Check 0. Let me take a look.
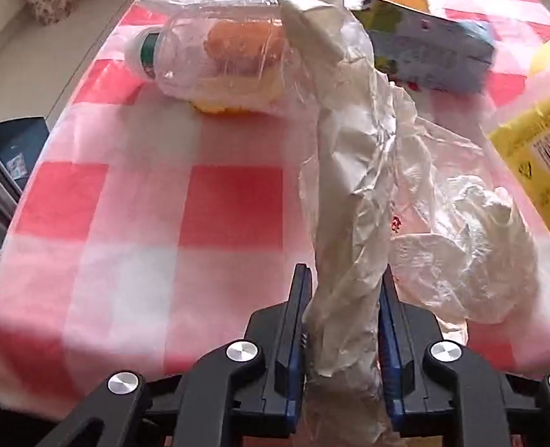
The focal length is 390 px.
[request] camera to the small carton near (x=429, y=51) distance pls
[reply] 241 mm.
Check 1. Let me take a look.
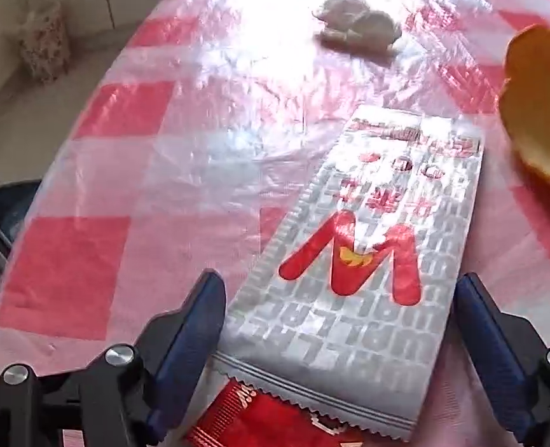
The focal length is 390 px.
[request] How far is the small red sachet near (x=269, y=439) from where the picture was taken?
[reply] 98 mm.
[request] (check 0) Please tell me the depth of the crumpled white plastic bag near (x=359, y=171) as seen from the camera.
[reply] 91 mm.
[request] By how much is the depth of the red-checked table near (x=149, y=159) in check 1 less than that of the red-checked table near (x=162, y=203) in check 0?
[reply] 35 mm.
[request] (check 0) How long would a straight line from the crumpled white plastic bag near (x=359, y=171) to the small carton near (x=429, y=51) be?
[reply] 204 mm.
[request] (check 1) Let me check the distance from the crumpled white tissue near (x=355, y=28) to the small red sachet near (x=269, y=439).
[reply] 240 mm.
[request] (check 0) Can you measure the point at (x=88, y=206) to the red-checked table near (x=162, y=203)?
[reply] 48 mm.
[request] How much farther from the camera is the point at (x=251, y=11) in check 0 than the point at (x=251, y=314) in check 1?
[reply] 62 mm.
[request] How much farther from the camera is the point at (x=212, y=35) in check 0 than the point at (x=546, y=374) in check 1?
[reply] 141 mm.
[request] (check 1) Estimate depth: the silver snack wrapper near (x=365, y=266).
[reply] 129 mm.
